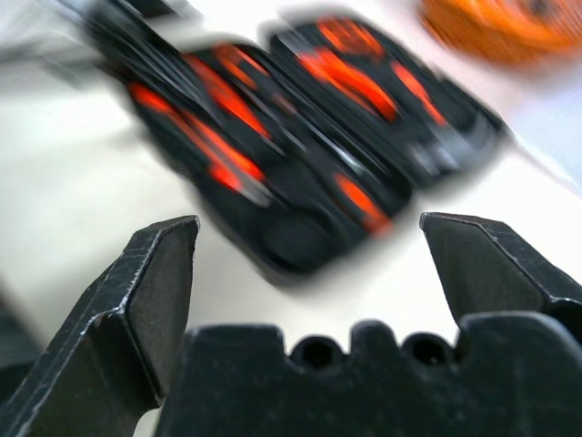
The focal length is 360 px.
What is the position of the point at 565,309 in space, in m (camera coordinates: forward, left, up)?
(0.058, -0.045, -0.015)

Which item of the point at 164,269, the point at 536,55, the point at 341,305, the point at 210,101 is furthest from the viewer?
the point at 536,55

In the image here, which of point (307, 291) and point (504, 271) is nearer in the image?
point (504, 271)

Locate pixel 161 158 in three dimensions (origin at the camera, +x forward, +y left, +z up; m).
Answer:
(0.270, 0.096, 0.045)

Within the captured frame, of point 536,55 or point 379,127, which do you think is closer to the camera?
point 379,127

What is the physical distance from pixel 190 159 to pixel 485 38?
0.367m

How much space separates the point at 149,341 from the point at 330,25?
392 millimetres

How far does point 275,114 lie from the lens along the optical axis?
30.0 cm

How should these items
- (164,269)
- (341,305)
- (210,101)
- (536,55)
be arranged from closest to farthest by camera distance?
1. (164,269)
2. (341,305)
3. (210,101)
4. (536,55)

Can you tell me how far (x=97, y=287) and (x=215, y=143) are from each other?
219 millimetres

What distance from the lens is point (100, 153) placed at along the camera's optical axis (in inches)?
10.37

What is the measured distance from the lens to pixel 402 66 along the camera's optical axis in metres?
0.354

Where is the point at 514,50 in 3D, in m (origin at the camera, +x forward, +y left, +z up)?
(0.403, -0.257, 0.191)

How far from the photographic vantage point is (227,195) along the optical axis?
0.242 m

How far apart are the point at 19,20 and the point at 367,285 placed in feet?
1.293

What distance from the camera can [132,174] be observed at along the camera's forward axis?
0.844 feet

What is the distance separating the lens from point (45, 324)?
0.189 m

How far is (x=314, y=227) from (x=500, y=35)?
1.087 feet

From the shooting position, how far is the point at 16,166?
0.245 metres

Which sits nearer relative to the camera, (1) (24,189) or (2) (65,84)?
(1) (24,189)

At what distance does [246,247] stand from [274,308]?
41 mm

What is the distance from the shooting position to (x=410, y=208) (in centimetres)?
26.7

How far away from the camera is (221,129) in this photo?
279 millimetres
